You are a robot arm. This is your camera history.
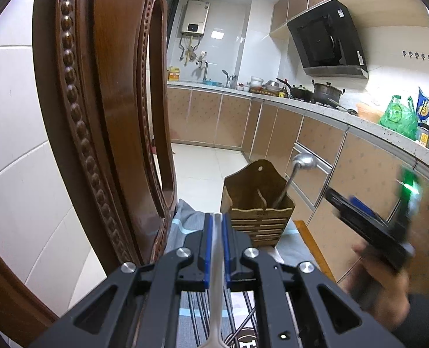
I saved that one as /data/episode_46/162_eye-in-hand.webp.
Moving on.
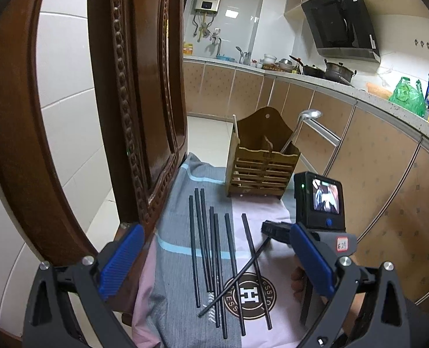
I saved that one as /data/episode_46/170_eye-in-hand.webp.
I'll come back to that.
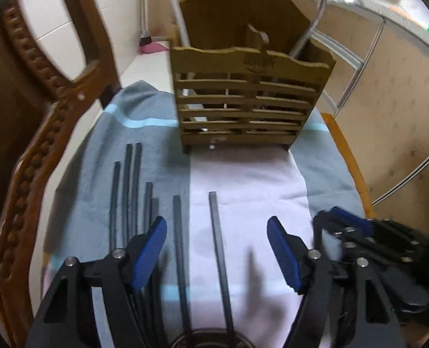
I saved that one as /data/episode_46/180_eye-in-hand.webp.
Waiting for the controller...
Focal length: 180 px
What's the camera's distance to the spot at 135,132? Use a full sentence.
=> The spot at 135,132 is at a depth of 23.3 cm.
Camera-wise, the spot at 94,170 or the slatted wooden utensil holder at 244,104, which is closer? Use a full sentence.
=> From the camera's viewpoint, the closer of the spot at 94,170 and the slatted wooden utensil holder at 244,104 is the slatted wooden utensil holder at 244,104.
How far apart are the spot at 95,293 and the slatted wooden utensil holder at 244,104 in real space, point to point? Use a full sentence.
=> The spot at 95,293 and the slatted wooden utensil holder at 244,104 are 24.6 cm apart.
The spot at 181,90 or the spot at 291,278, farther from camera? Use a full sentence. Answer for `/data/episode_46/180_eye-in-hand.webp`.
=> When the spot at 181,90 and the spot at 291,278 are compared by camera distance, the farther is the spot at 181,90.
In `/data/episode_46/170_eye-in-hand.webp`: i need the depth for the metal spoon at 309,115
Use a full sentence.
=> The metal spoon at 309,115 is at a depth of 36.0 cm.
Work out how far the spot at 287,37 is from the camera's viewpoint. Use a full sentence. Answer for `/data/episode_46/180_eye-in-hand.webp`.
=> The z-distance from the camera to the spot at 287,37 is 14.0 cm.
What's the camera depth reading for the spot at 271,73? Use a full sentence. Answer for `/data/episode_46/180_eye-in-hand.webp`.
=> The depth of the spot at 271,73 is 12.7 cm.
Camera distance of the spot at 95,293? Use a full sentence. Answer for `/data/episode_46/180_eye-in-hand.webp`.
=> The photo places the spot at 95,293 at a depth of 12.1 cm.
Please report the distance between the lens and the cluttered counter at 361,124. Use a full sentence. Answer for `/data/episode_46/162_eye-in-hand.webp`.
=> The photo places the cluttered counter at 361,124 at a depth of 54.5 cm.
